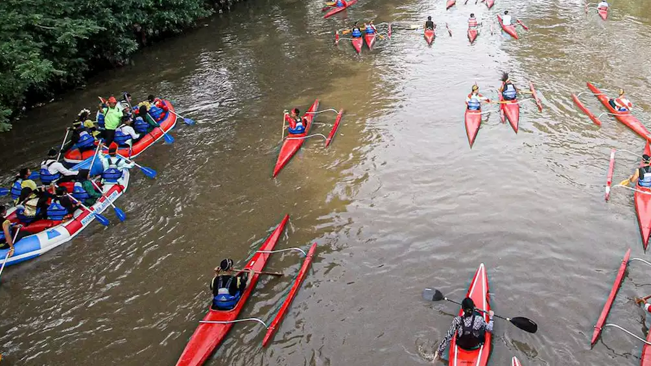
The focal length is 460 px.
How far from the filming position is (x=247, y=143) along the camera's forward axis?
15.2 m

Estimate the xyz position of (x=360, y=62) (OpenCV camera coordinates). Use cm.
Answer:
(163, -553, 2093)

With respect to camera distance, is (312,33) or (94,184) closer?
(94,184)

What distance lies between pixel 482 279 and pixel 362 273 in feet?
8.24

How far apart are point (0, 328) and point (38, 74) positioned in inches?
355

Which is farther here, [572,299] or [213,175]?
[213,175]

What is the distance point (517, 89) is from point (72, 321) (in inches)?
624

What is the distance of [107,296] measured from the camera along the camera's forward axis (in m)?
10.00

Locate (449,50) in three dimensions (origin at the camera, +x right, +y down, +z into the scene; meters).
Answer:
(5.98, -6.37, 21.68)

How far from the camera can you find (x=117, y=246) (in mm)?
11344

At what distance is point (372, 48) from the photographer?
22293 millimetres

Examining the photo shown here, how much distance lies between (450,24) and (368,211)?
56.8 feet

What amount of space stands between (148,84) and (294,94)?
21.4ft

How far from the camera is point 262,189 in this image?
508 inches

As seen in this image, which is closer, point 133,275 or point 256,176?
point 133,275

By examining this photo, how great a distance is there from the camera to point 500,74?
18.7m

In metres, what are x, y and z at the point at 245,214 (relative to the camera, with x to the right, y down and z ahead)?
(-2.02, 0.78, 12.03)

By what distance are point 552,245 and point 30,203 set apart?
1226cm

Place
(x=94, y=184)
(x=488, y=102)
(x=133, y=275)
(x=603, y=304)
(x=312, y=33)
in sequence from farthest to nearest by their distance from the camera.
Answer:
1. (x=312, y=33)
2. (x=488, y=102)
3. (x=94, y=184)
4. (x=133, y=275)
5. (x=603, y=304)

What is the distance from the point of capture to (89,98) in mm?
18654

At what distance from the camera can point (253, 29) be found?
25810mm

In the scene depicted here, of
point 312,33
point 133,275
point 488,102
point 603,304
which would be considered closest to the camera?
point 603,304

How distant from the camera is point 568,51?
66.6ft
